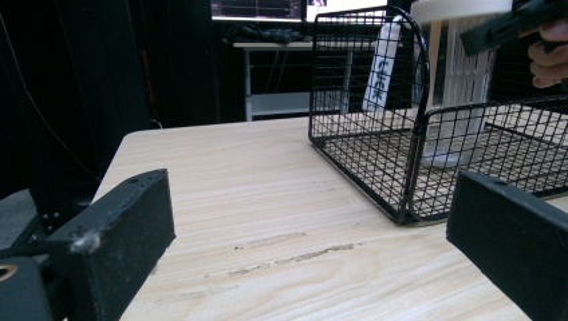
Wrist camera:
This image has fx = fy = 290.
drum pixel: not found
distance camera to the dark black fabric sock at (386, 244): not in view
